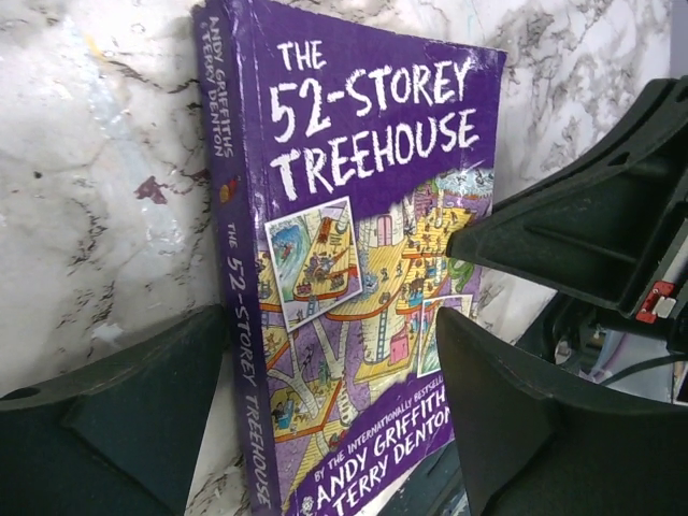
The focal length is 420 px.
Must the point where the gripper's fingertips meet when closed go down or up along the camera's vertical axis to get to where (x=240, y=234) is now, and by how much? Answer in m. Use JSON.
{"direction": "up", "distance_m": 0.028}

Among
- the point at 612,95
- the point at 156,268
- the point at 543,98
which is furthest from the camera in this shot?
the point at 612,95

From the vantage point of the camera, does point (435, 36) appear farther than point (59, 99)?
Yes

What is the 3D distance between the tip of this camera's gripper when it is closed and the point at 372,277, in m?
0.030

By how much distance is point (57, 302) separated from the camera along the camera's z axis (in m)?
0.119

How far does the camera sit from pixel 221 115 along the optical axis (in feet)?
0.408

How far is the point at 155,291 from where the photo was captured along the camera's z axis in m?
0.137

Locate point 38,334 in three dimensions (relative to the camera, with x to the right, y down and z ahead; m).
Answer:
(-0.087, 0.020, 0.117)

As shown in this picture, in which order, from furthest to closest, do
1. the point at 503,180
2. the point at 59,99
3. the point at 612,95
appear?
the point at 612,95
the point at 503,180
the point at 59,99

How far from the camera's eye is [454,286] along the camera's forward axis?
21.2 centimetres

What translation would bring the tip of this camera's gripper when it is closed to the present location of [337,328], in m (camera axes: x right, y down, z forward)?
(0.003, 0.006, 0.012)

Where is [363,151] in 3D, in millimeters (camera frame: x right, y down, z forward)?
(6, -41, 154)

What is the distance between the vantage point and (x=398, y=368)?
7.50 inches

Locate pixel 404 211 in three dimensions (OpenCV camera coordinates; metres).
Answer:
(0.024, -0.022, 0.177)

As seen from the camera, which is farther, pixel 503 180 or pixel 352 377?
pixel 503 180

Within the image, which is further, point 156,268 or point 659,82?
point 659,82

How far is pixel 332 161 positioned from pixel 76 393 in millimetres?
102

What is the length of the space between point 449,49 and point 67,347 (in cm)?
17.7

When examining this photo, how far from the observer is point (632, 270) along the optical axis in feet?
0.604

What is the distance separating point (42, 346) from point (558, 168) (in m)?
0.339

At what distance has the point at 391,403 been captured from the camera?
0.625 ft

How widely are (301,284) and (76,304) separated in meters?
0.068

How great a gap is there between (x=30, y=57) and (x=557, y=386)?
0.479 ft

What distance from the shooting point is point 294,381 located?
5.89 inches

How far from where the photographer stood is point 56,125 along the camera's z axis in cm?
11.3

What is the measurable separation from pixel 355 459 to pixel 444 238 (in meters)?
0.107

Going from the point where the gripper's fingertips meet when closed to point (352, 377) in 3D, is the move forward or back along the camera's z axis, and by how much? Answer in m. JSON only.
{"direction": "forward", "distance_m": 0.021}
